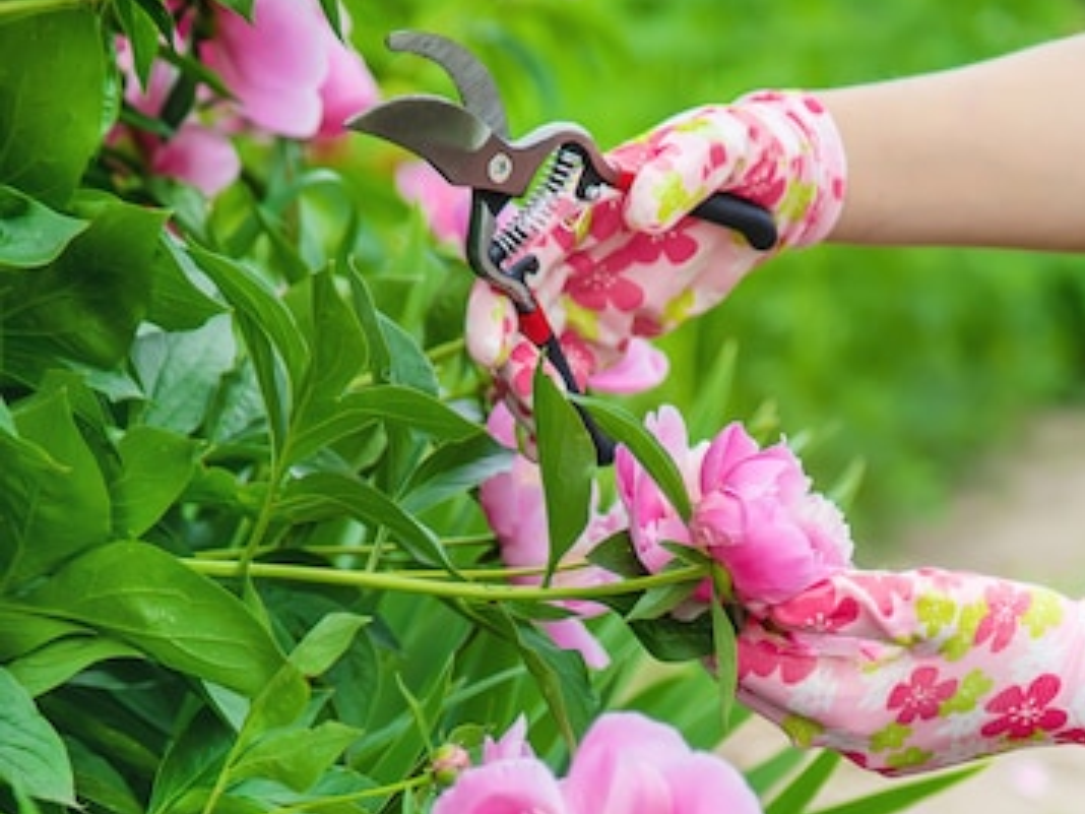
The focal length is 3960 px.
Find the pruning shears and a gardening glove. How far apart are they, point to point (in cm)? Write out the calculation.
Pruning shears: pixel (516, 178), depth ≈ 176.4 cm
Gardening glove: pixel (958, 669), depth ≈ 175.2 cm
Gap in the image plane ≈ 29.4 cm
Depth gap = 176.4 − 175.2 = 1.2 cm
Distance = √(gap in the image plane² + depth gap²) = √(29.4² + 1.2²) = 29.4 cm
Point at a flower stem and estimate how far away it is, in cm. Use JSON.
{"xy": [425, 580], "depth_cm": 168.1}
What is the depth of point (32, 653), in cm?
169.9
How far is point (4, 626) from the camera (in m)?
1.672
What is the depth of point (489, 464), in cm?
179.9
